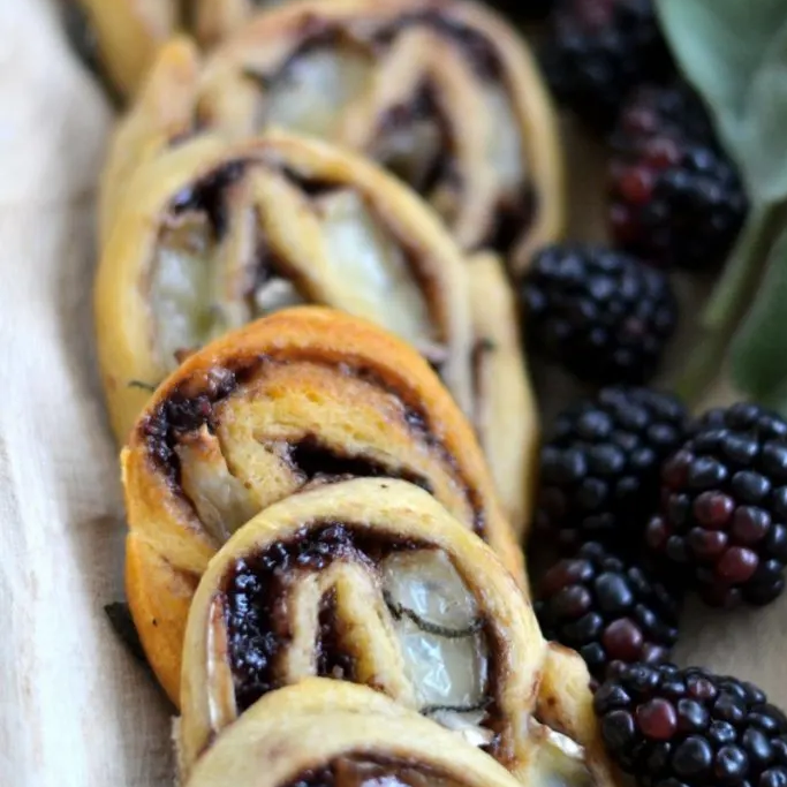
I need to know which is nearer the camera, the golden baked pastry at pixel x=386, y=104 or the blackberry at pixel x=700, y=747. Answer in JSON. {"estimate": "blackberry"}
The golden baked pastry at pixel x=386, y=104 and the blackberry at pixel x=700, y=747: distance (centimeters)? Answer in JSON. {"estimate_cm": 10.4}
